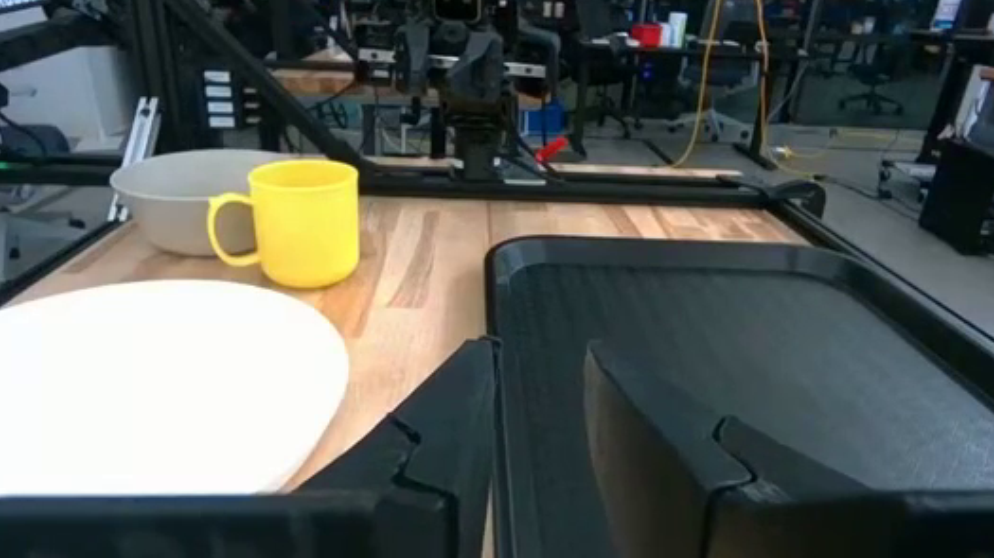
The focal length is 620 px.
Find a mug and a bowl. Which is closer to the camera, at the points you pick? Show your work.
Mug: pixel (303, 191), depth ≈ 45.9 cm
Bowl: pixel (161, 214), depth ≈ 51.0 cm
Compare the depths: 45.9 < 51.0
Closer to the camera: mug
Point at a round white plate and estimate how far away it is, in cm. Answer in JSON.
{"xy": [144, 386], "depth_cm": 37.3}
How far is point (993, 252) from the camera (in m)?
2.856
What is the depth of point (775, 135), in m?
4.303
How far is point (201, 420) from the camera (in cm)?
34.6
